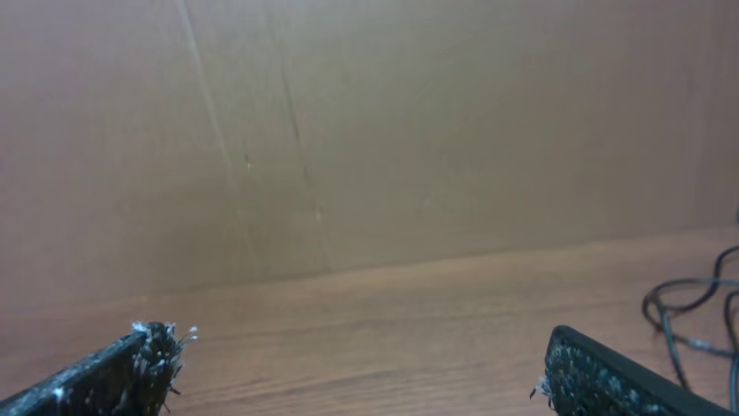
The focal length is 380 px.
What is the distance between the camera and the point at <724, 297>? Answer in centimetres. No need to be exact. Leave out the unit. 44
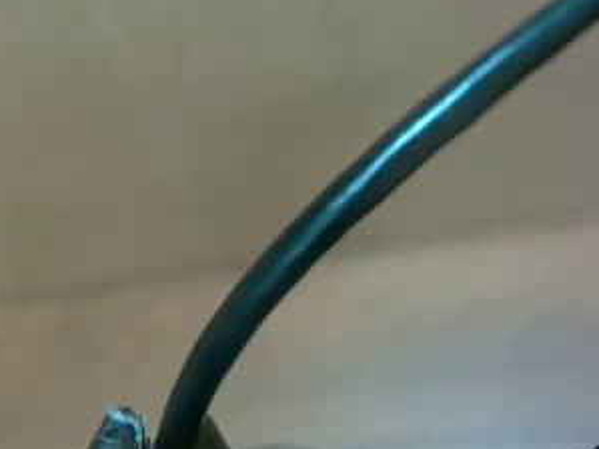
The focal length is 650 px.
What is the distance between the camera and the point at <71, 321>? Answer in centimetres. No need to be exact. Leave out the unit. 58
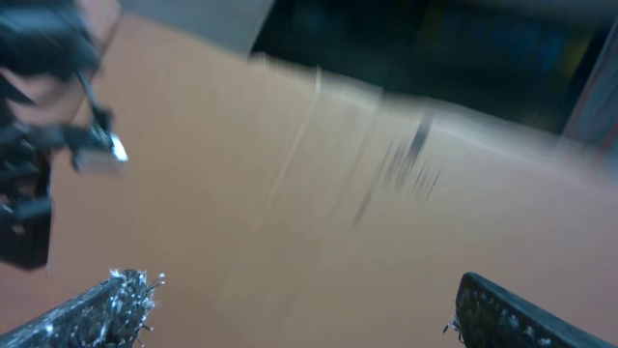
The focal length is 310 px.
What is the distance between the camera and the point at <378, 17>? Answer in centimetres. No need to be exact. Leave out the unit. 165
